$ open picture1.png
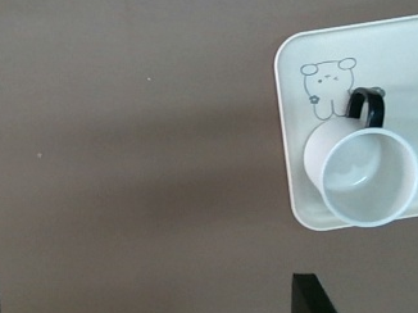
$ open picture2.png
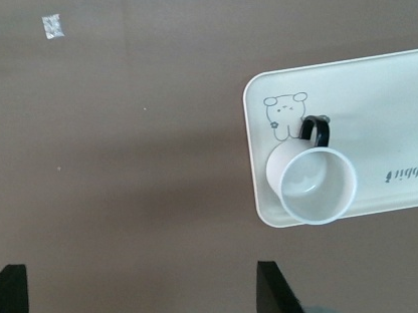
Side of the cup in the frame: right.
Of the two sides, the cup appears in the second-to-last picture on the right.
